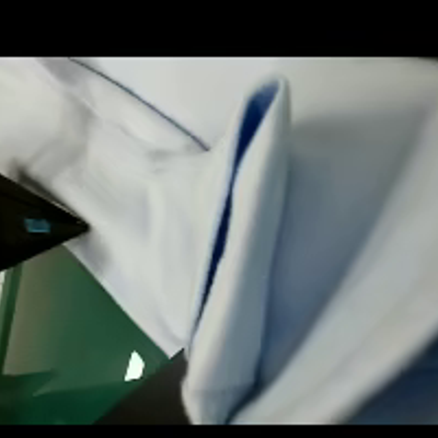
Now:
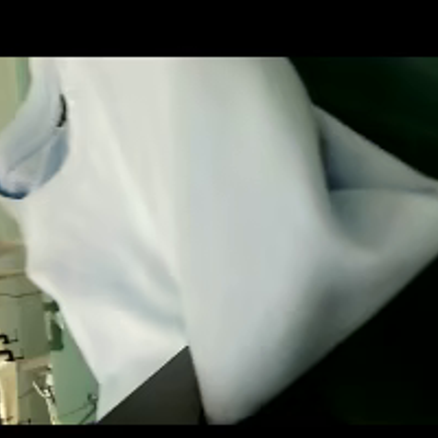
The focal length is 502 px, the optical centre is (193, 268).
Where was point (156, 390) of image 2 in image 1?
on the gripper
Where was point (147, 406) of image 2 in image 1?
on the gripper
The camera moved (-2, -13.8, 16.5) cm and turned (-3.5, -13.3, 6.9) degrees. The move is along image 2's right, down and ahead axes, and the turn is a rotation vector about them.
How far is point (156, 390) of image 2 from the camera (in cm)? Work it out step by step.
Same point in image 1: it moves with the camera, so can't triangulate
Depth ≈ 11.8 cm
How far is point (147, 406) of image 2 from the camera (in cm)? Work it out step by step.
Same point in image 1: it moves with the camera, so can't triangulate
Depth ≈ 11.1 cm
